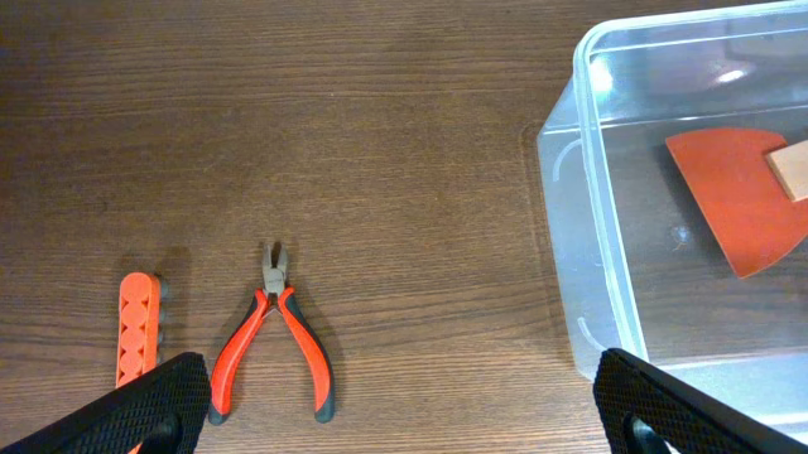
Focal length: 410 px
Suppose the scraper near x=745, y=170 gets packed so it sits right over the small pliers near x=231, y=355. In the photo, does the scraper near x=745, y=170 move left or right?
Left

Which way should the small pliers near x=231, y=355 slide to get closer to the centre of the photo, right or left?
Right

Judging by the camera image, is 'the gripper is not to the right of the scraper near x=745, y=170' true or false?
True

